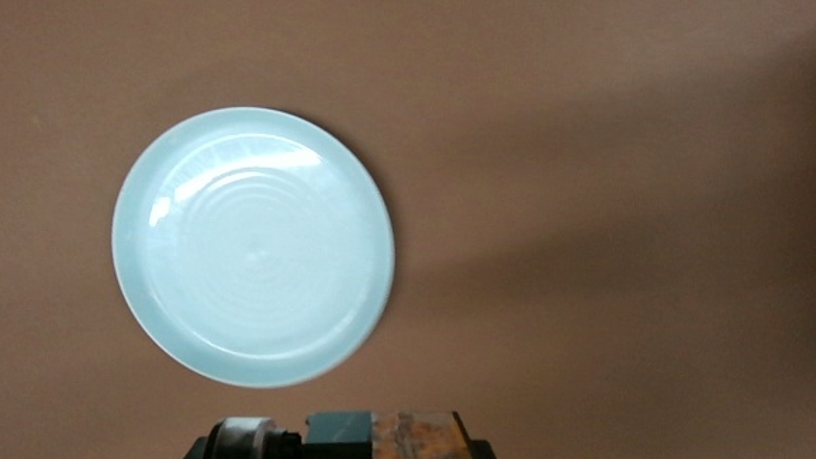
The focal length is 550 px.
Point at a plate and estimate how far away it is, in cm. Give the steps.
Position in the image: (255, 245)
Edge pixels: (113, 247), (393, 247)
Apparent span = 393 - 113 = 280 px
Physical span ~ 18.6 cm
Distance = focal length * physical span / apparent span = 550 * 18.6 / 280 = 36.5 cm
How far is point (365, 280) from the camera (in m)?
0.365
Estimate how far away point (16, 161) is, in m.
0.369
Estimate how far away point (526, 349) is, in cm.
38.1
